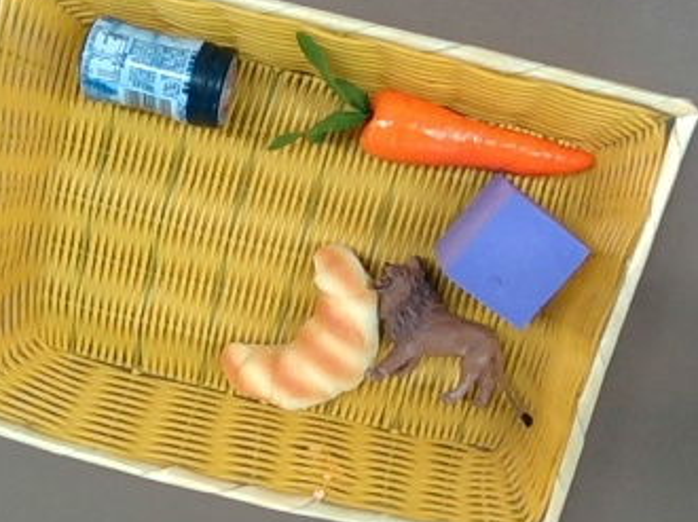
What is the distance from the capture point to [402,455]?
1.784 ft

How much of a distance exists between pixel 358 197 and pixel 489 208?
3.60 inches

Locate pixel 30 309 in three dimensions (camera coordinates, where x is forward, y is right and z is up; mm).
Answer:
(545, -206, -32)

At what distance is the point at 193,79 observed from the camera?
1.495 feet

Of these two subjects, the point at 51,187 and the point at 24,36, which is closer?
the point at 24,36

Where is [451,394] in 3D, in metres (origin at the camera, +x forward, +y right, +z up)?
(0.525, 0.066, -0.086)

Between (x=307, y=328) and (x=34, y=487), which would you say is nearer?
(x=307, y=328)

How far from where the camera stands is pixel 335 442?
1.786 feet

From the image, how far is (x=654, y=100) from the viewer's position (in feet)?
1.43

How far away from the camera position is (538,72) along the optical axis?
43.1 centimetres

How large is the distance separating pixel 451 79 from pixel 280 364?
0.20 m

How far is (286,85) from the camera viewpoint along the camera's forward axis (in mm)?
503

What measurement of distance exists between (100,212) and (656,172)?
1.119 ft

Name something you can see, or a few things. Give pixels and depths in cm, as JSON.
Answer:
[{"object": "croissant", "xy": [301, 349], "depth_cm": 51.6}, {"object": "blue-white label", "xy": [153, 68], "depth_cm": 45.6}, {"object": "purple block", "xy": [512, 250], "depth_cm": 45.9}, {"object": "brown toy animal", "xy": [438, 347], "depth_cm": 51.0}, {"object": "toy carrot", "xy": [472, 140], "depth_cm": 47.8}]

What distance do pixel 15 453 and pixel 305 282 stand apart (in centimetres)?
24.0

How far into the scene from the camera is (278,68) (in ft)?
1.64

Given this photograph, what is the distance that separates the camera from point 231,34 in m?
0.47

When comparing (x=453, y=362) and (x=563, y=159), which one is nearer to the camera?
(x=563, y=159)
